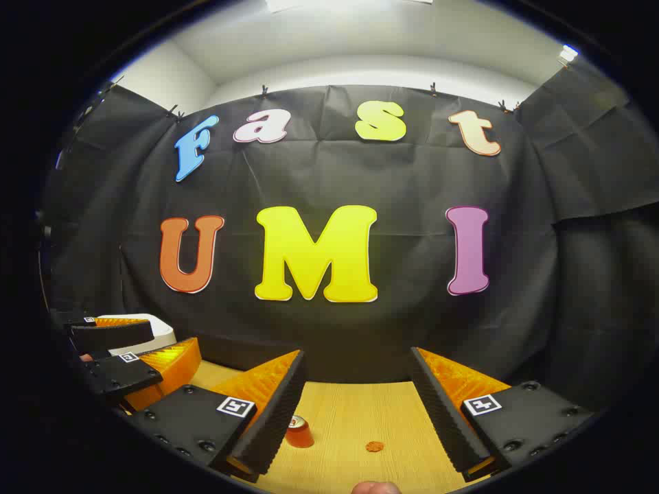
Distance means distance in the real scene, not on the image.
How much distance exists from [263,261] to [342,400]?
0.543 meters

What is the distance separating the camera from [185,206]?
695 millimetres

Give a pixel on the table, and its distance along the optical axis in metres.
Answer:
[358, 412], 0.443 metres

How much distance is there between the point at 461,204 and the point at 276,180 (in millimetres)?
609

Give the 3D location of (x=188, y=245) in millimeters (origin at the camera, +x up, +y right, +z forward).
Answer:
(9, -515, 676)

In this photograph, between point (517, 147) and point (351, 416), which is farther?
point (517, 147)

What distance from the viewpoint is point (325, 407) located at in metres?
0.473

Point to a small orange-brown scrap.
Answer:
[374, 447]

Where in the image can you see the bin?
(156, 328)

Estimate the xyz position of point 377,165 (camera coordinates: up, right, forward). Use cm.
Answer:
(30.5, 15.1, 66.2)

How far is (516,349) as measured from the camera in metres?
0.506

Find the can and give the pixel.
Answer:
[298,431]

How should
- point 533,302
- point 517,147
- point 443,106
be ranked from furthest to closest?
point 443,106 > point 517,147 > point 533,302

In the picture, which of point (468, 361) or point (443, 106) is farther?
point (443, 106)

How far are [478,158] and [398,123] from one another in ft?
1.127

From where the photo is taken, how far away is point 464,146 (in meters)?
0.636

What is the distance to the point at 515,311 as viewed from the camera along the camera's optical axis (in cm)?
52.1

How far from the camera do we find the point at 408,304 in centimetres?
57.2

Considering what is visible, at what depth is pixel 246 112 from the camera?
746 mm

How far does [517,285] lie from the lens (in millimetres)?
530

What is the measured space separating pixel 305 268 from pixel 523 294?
2.462ft
